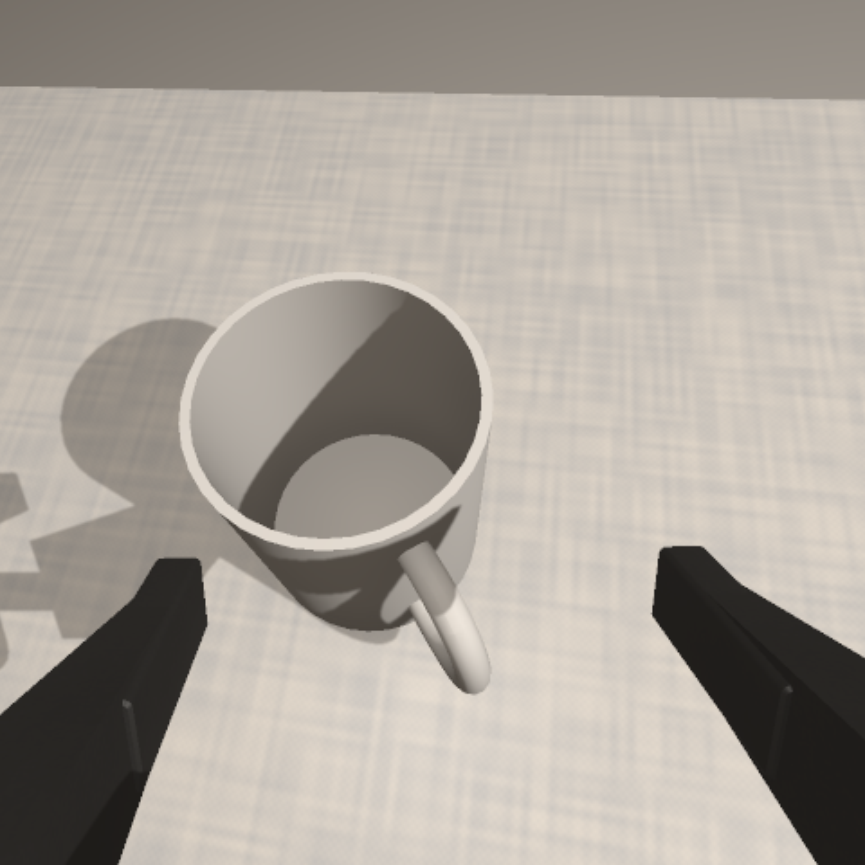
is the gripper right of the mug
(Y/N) Y
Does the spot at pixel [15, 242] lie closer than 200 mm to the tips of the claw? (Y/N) N
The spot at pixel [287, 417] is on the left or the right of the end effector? left
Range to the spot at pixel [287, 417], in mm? 255 mm.
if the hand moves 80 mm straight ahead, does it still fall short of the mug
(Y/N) Y
